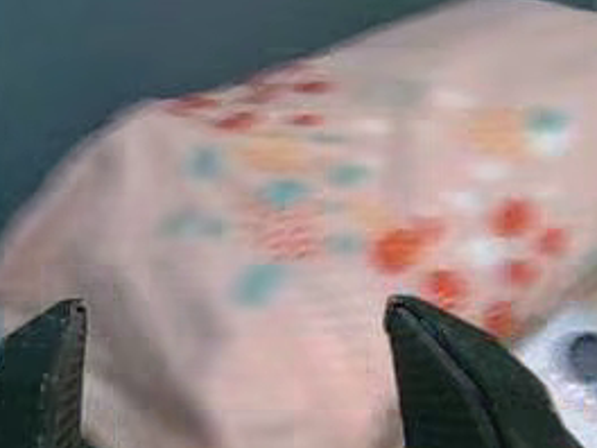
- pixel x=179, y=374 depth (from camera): 60 centimetres.
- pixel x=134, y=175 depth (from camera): 68 centimetres.
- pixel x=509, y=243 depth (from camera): 67 centimetres.
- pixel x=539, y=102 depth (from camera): 75 centimetres.
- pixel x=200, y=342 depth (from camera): 59 centimetres.
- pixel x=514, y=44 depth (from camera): 82 centimetres.
